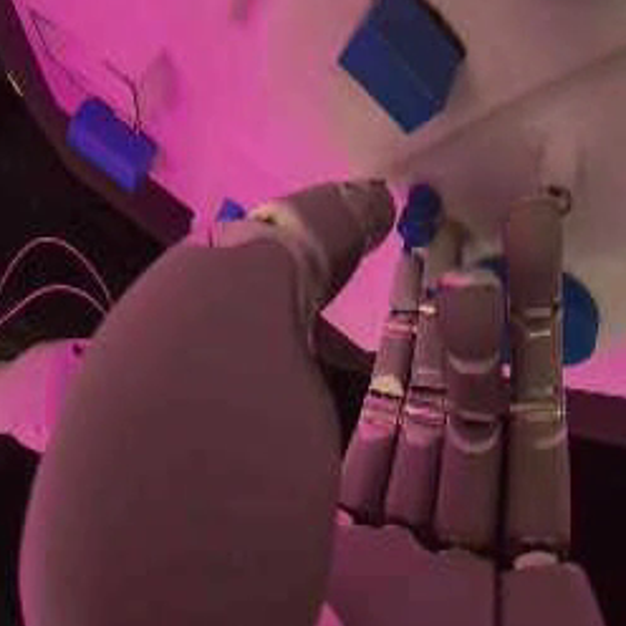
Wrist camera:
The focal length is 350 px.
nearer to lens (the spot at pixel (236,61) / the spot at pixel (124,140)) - The spot at pixel (236,61).
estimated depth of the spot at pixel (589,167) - 6.9 cm.
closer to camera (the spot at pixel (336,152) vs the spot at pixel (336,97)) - The spot at pixel (336,97).
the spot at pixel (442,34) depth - 6.2 cm.
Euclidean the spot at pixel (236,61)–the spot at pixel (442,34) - 7.9 cm.
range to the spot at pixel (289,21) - 8.6 cm.
